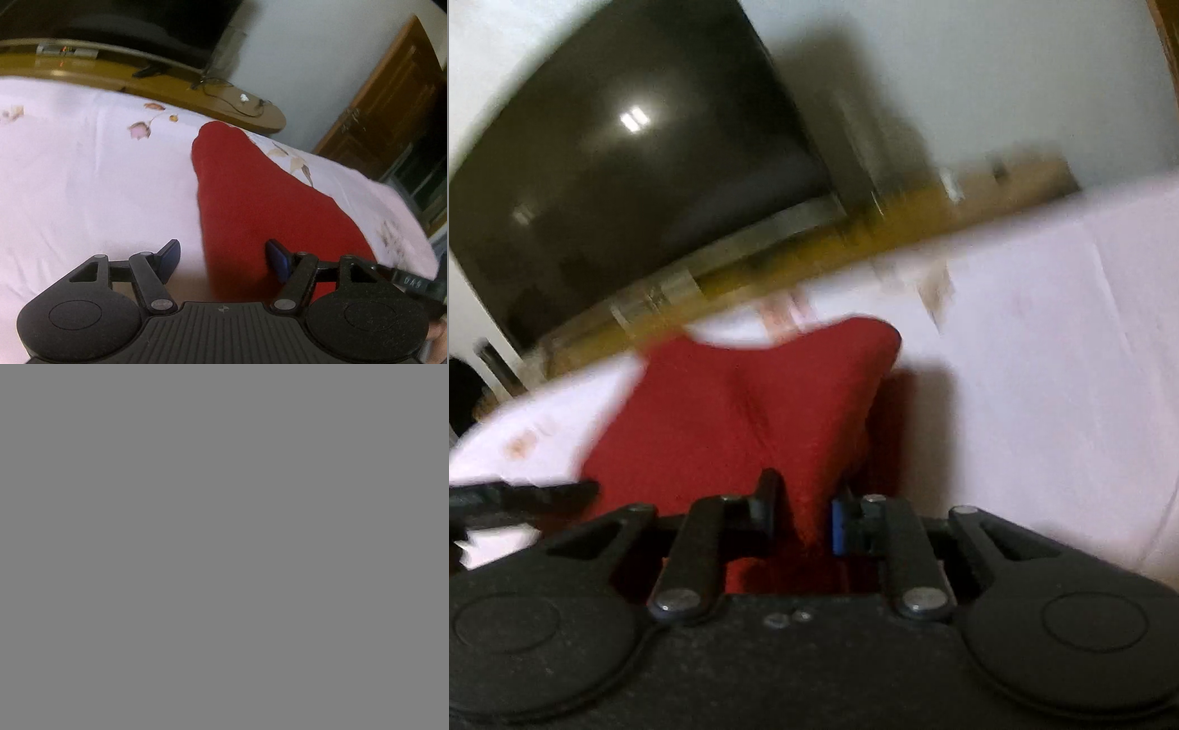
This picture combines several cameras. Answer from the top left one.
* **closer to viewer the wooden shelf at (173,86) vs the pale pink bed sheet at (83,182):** The pale pink bed sheet.
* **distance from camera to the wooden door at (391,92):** 98.5 cm.
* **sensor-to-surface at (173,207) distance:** 18.7 cm.
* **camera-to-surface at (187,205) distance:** 19.7 cm.
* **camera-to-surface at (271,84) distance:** 106.4 cm.
